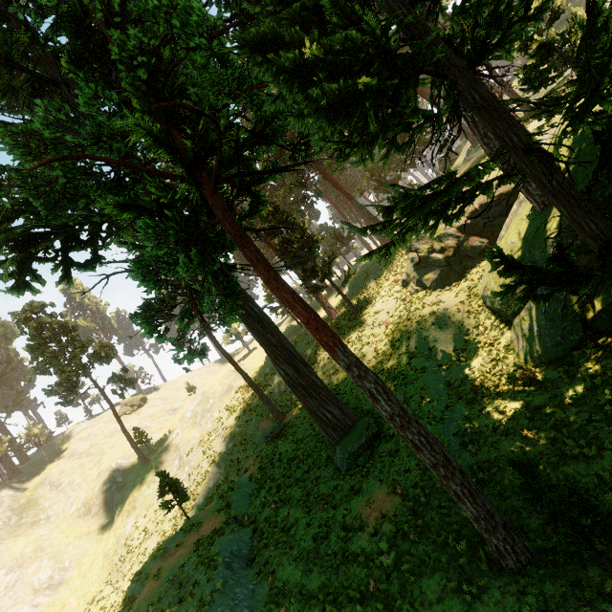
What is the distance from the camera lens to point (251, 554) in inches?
579

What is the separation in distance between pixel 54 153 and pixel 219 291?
9006 millimetres

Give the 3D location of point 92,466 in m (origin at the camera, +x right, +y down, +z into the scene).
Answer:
(-31.26, 23.42, 44.75)

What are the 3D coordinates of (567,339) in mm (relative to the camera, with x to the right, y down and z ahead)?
(9769, 1268, 11430)

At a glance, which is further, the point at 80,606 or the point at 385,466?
the point at 80,606

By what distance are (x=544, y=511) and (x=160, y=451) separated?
133ft

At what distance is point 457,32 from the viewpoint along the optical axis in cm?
905

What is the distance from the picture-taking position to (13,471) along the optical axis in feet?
167

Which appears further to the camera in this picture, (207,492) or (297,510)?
(207,492)

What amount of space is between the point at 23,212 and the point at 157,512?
94.8 ft

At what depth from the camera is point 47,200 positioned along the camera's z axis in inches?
441

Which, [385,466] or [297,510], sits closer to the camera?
[385,466]

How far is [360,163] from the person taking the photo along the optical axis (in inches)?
334

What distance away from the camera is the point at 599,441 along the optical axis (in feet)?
29.8

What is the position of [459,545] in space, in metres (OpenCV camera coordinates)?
(4.57, 7.13, 9.11)

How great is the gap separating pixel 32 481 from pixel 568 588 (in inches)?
2540

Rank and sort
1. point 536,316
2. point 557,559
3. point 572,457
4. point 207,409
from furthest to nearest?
point 207,409, point 536,316, point 572,457, point 557,559

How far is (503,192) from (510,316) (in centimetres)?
978

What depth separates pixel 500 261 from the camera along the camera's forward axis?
10.0m

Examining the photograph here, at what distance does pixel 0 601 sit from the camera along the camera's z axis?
95.2 feet

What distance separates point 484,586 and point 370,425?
26.9 feet

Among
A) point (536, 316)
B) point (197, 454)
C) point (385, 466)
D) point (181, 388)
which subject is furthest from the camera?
point (181, 388)

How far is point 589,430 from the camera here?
948cm
